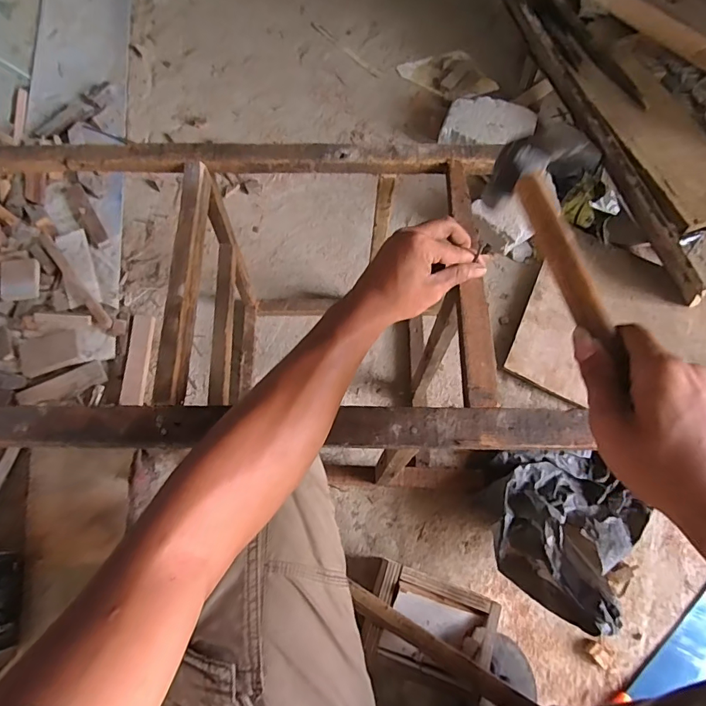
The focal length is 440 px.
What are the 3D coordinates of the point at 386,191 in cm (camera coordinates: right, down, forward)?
(4.2, -19.9, 53.8)

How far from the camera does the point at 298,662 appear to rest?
0.39 meters

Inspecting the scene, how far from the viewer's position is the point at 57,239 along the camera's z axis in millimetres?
879

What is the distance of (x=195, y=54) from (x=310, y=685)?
4.440 feet

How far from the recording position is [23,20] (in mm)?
1097

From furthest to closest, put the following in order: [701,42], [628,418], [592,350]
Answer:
[701,42], [592,350], [628,418]

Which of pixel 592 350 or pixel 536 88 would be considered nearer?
pixel 592 350

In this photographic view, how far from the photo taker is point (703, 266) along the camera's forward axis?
3.051 feet

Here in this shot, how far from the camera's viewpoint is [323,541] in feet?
1.45

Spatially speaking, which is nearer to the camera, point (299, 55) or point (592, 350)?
point (592, 350)

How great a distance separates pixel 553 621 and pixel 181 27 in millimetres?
1561

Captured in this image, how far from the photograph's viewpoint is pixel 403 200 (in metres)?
0.98

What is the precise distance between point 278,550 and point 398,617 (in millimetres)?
257

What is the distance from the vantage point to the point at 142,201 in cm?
94.2

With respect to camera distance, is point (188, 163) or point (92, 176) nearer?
point (188, 163)

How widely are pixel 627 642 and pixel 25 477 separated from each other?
0.98 meters

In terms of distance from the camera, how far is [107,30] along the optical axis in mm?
1124

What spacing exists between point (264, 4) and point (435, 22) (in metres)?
0.47

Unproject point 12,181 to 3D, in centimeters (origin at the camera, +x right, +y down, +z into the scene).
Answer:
(-70.7, -35.7, 91.0)

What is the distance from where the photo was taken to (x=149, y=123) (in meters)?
1.03

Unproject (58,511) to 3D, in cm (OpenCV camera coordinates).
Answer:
(-46.3, 24.9, 69.3)

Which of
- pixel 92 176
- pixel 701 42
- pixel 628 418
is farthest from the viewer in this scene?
pixel 701 42

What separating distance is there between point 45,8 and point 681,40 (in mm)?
1600
